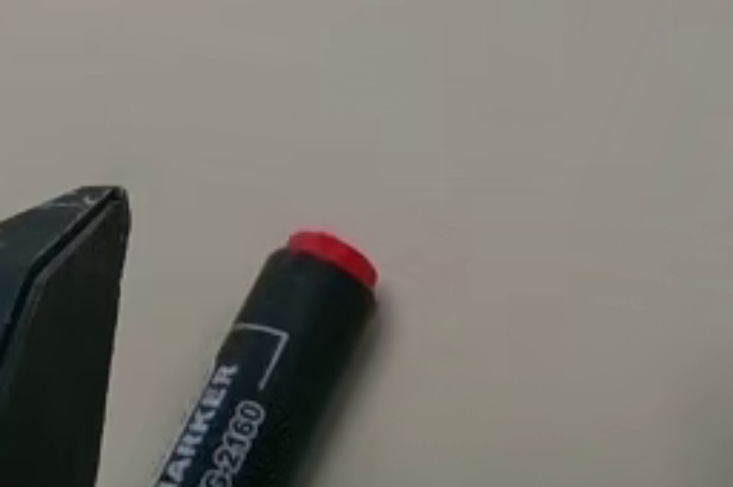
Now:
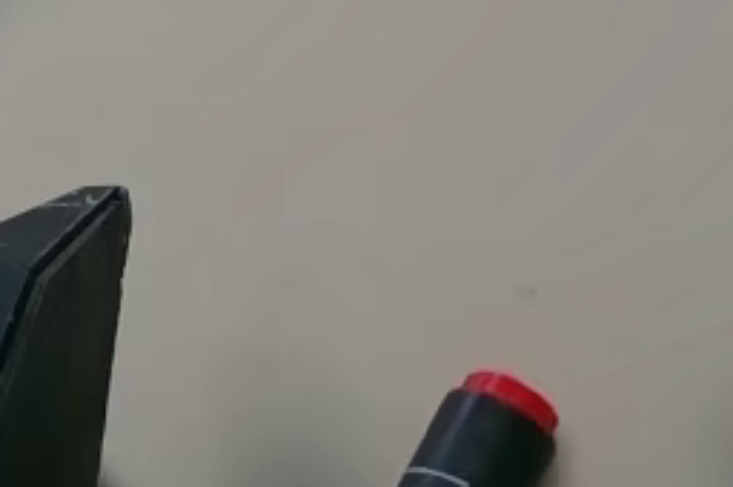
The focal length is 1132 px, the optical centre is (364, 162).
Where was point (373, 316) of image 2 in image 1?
[198, 189]
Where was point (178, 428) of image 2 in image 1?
hidden
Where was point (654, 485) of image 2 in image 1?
[475, 334]
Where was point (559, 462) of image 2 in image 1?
[382, 316]
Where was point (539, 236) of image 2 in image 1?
[362, 108]
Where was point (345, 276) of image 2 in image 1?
[168, 152]
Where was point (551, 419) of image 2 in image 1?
[370, 274]
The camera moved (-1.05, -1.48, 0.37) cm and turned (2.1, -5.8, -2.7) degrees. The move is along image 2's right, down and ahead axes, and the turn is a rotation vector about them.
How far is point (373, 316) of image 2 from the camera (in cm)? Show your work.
In image 1: (198, 189)
Lens distortion: small
Corrected for the turn = (198, 189) rotated by (-2.1, 5.8, 2.7) degrees = (312, 225)
Disparity in y = 225 − 316 = -91 px
Pixels from centre = 225 − 162 = 63 px
Depth = (focal length × move down − pixels from centre × move ahead) ÷ disparity = (1132 × (-1.48) − 63 × 0.37) ÷ (-91) = (-1675.36 − 23.31) ÷ (-91) = -1698.67 ÷ (-91) = 18.7 cm
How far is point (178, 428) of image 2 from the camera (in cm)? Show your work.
In image 1: hidden, so can't triangulate
Depth ≈ 17.4 cm
